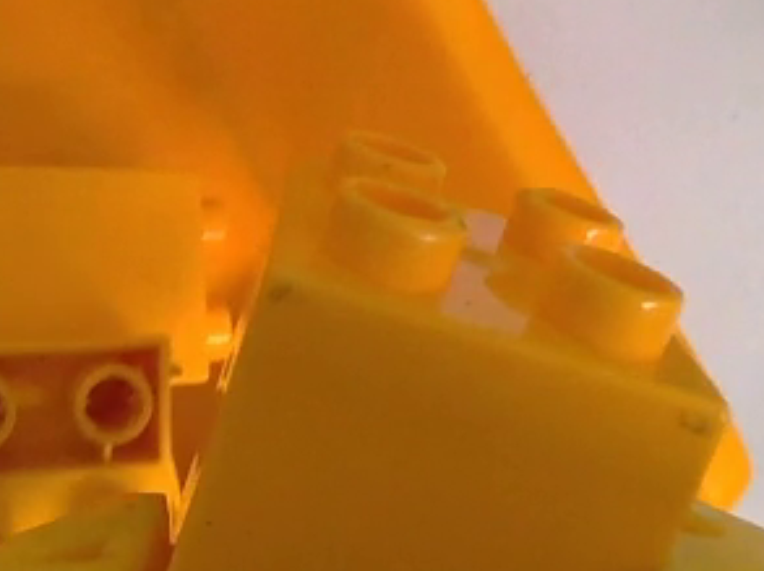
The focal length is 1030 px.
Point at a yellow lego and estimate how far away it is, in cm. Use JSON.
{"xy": [470, 421], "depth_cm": 6.8}
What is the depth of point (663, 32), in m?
0.237
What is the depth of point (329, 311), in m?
0.067
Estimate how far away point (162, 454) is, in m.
0.134
